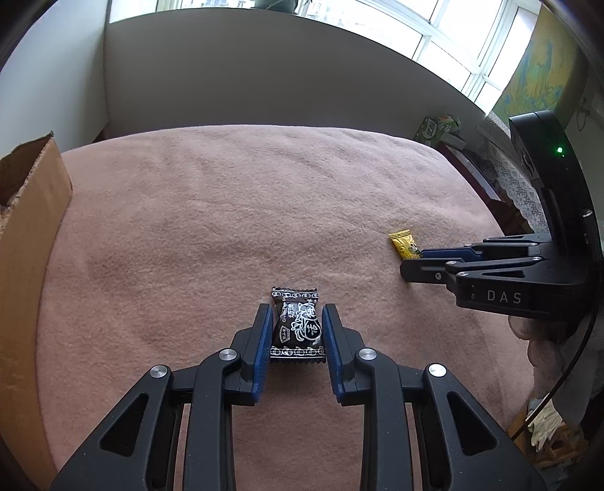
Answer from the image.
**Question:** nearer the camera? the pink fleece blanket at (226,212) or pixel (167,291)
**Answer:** pixel (167,291)

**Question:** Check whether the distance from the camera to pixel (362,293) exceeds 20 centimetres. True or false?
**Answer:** false

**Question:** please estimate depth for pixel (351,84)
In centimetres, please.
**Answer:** roughly 55.8 centimetres

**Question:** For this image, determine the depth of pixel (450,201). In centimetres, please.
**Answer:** roughly 26.9 centimetres

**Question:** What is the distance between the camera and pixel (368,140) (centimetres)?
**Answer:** roughly 29.2 centimetres

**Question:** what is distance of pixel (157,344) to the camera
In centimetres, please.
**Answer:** roughly 10.3 centimetres

